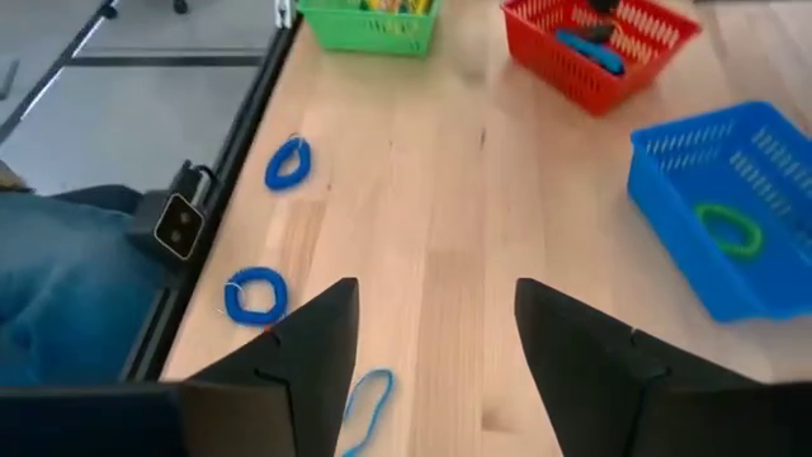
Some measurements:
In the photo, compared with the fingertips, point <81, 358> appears lower.
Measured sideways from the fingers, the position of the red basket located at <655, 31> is 235mm to the right.
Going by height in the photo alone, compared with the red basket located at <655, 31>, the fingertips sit lower.
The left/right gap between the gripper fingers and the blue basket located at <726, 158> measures 262mm to the right.
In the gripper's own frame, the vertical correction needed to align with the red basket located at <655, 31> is 93mm up.
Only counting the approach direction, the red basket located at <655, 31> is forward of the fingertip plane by 346mm.
